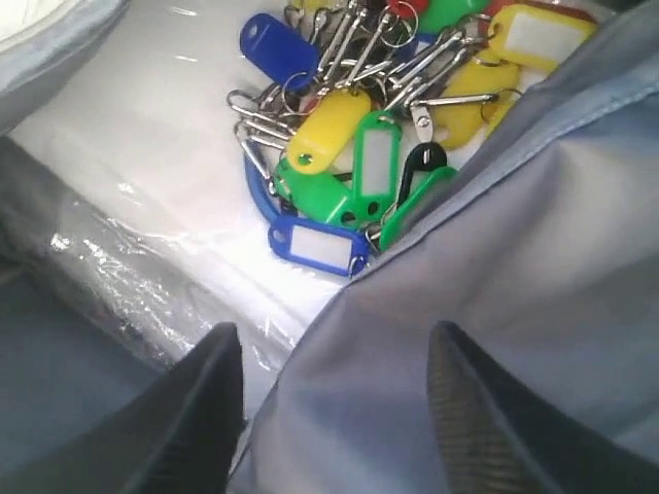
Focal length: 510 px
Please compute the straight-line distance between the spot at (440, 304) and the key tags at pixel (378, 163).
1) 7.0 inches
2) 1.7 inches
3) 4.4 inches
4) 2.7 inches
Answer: 4
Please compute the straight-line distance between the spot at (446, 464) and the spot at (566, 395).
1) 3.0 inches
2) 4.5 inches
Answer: 2
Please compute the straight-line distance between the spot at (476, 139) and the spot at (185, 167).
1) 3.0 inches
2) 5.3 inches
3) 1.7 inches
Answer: 2
